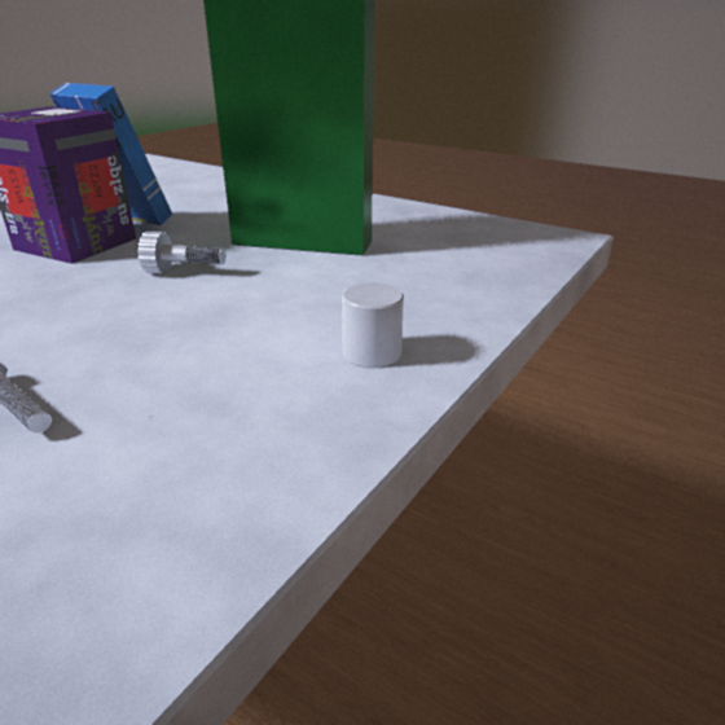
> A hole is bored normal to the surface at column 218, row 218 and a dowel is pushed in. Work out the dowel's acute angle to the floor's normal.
0 degrees
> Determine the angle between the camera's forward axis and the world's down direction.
59 degrees
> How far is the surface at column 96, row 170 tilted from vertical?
0 degrees
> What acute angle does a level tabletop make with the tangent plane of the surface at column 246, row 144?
90 degrees
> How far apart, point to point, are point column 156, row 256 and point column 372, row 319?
187 mm
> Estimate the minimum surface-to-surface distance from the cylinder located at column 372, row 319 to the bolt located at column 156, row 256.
130 mm
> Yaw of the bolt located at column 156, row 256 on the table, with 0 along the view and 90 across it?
83 degrees
